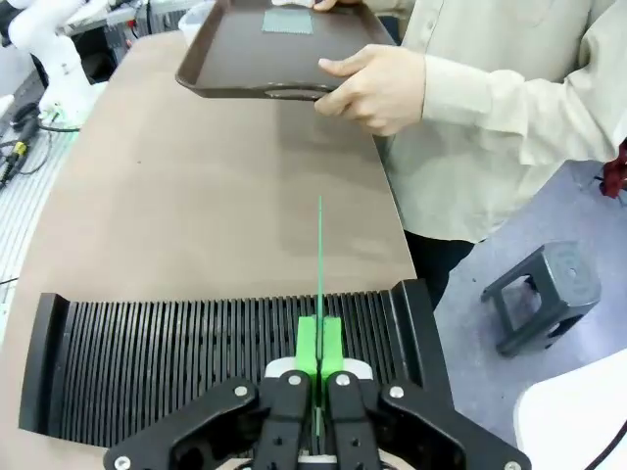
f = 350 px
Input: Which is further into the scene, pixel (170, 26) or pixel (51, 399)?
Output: pixel (170, 26)
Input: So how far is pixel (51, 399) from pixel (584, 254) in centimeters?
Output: 155.1
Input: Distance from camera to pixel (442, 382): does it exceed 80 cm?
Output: no
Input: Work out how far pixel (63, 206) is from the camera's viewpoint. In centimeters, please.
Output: 49.5
